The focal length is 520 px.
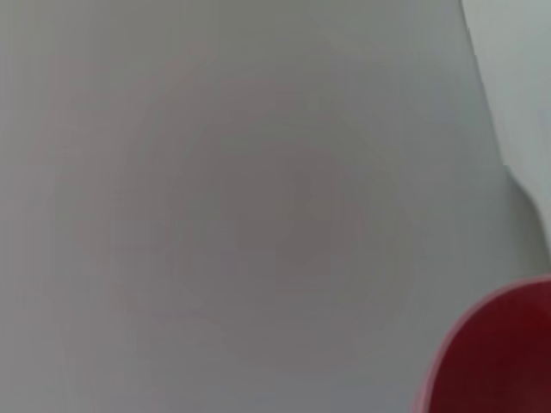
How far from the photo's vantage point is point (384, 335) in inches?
15.77

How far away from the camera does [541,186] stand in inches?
16.29

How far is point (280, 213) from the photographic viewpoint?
43.2 cm

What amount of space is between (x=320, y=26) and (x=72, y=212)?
10.89 inches

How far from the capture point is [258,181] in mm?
438

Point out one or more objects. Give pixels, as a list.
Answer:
- pink bowl (495,362)

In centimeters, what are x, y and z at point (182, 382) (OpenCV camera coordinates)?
(-6.4, 12.8, 38.9)

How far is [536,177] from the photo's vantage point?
0.418 meters

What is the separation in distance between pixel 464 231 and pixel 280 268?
0.158 meters

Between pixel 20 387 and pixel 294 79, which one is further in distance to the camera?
pixel 294 79

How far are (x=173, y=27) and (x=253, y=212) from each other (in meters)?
0.177

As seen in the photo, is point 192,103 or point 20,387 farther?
point 192,103

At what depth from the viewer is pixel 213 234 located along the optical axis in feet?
1.380

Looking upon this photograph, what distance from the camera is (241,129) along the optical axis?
1.475ft

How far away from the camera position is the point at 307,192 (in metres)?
0.438

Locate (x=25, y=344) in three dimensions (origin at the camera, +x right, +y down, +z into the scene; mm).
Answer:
(-176, 98, 382)

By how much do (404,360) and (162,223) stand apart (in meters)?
0.214

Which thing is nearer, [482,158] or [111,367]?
[111,367]
